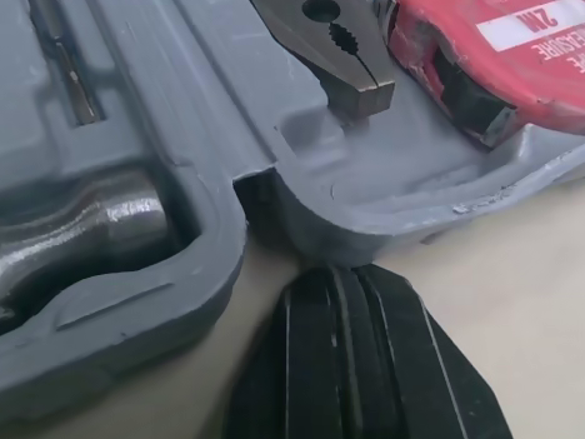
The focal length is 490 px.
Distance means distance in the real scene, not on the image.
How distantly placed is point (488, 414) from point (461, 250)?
0.05 metres

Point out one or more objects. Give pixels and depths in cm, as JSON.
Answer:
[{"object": "hammer", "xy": [51, 245], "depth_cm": 7.0}, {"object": "red tape measure", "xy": [525, 44], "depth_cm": 11.2}]

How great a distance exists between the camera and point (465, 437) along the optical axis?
57 mm

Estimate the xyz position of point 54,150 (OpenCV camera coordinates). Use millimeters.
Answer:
(-41, -12, 86)

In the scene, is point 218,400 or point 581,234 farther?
point 581,234

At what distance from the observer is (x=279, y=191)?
86mm

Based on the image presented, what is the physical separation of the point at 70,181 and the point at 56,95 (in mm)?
18

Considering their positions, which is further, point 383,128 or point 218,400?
point 383,128

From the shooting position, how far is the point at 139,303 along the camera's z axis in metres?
0.07

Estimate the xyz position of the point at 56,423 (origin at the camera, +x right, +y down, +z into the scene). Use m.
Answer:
(-0.038, 0.033, 0.080)

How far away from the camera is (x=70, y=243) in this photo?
7.1 centimetres

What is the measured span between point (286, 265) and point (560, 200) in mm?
73

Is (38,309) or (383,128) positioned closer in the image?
(38,309)

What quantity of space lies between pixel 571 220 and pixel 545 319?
30 millimetres

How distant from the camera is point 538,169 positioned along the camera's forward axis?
0.09 metres

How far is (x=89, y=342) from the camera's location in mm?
63

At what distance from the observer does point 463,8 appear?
11.8 centimetres

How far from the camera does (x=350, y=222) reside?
0.08m
